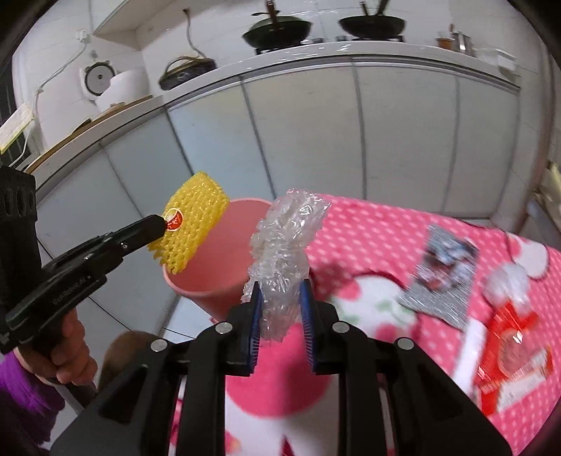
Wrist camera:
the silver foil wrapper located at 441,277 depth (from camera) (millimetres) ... 174
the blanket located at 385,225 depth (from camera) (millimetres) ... 285
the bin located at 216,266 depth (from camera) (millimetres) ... 457
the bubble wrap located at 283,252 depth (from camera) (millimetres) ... 132
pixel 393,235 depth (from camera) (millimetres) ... 269
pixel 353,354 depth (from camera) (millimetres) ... 62
